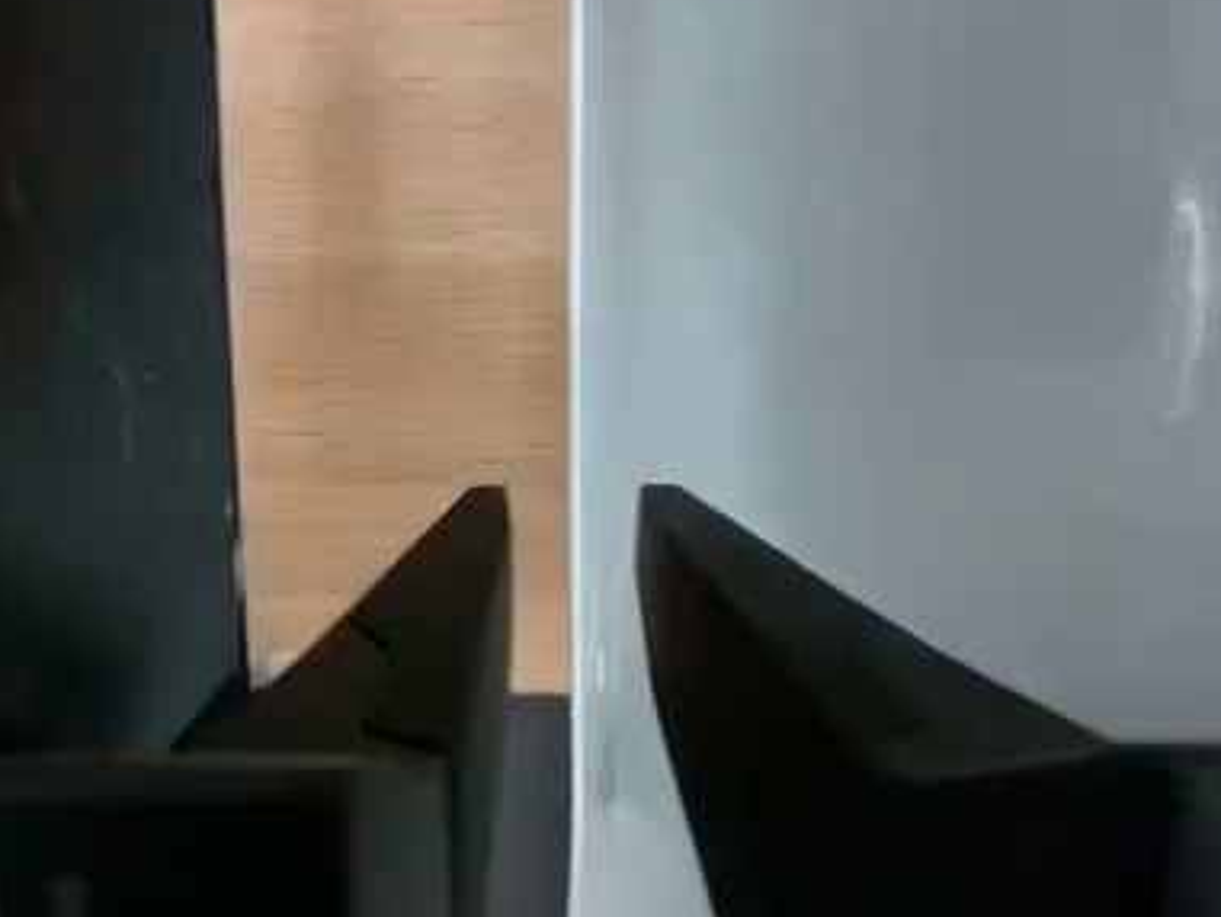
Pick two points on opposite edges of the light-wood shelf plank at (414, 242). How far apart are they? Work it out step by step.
True size ≈ 5.9 cm
Edge pixels: (231, 250), (561, 236)
Size in the image = sqrt((561 - 231)^2 + (250 - 236)^2) = 330 px
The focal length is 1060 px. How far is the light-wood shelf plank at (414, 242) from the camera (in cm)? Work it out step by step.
Distance from the camera = focal length * true size / size in the image = 1060 * 5.9 / 330 = 19.0 cm
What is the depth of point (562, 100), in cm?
18.3
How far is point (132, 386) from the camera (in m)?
0.240
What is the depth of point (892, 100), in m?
0.179
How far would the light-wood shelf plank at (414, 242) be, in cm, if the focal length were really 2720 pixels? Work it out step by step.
Distance from the camera = focal length * true size / size in the image = 2720 * 5.9 / 330 = 48.6 cm
